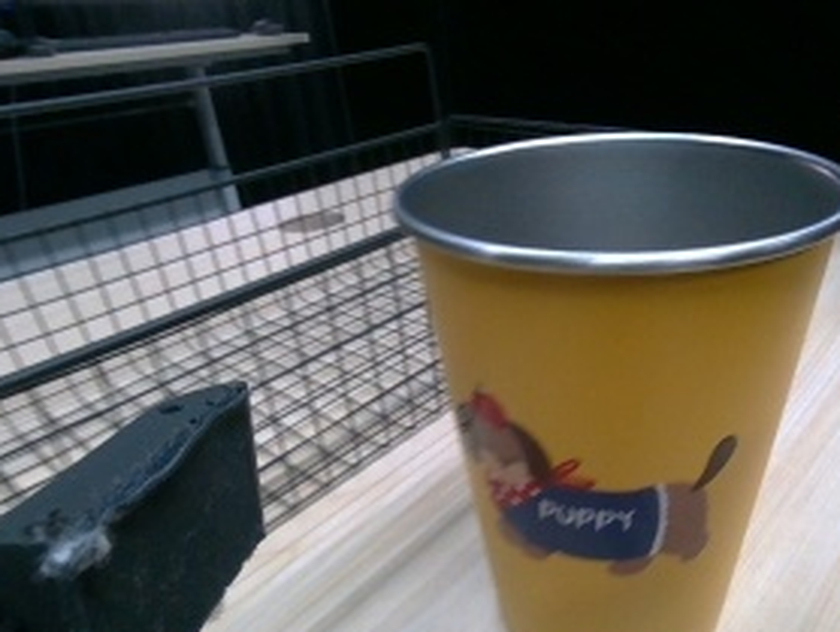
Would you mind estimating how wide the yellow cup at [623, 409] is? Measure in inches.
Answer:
2.6 in
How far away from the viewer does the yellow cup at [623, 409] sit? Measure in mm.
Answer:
107 mm
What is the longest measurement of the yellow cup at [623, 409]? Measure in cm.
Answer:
11.6 cm
